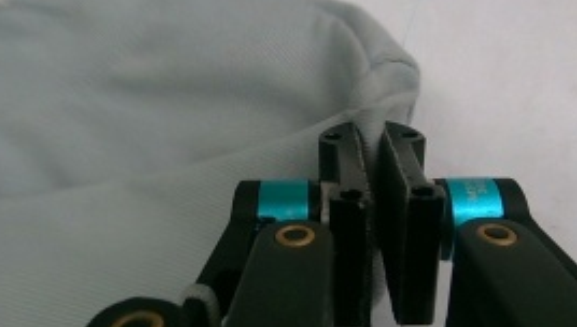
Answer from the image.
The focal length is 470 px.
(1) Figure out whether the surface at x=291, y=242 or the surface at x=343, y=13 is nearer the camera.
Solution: The surface at x=291, y=242.
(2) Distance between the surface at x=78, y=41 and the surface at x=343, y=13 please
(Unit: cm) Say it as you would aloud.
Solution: Nine centimetres.
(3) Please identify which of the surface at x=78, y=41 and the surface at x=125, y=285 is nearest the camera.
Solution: The surface at x=125, y=285.
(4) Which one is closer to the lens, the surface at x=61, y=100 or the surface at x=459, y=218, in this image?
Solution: The surface at x=459, y=218.
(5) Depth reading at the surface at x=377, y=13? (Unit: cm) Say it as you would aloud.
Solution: Fifteen centimetres.
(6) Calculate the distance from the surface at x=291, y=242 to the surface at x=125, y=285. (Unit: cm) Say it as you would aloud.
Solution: Five centimetres.
